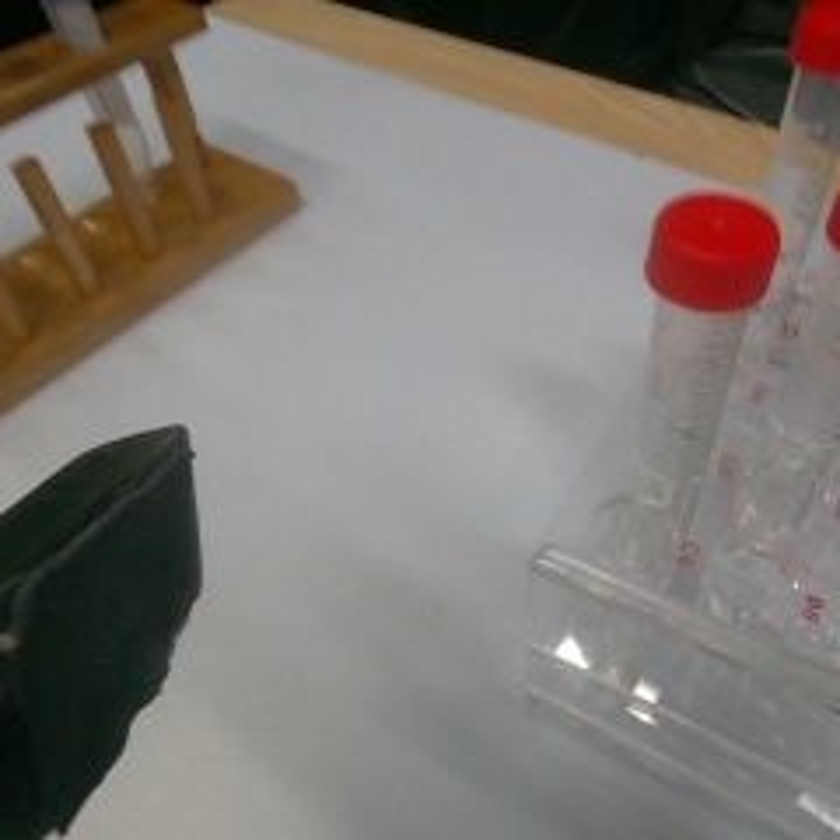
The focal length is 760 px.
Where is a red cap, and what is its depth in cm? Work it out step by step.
Location: (715, 236)
Edge pixels: (651, 240), (771, 264)
Apparent span = √((771 - 651)² + (264 - 240)²) = 122 px
Actual span ≈ 1.9 cm
Distance = focal length · actual span / apparent span = 760 · 1.9 / 122 = 11.8 cm
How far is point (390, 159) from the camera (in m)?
0.385
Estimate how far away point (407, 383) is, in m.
0.283
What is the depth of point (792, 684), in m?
0.133
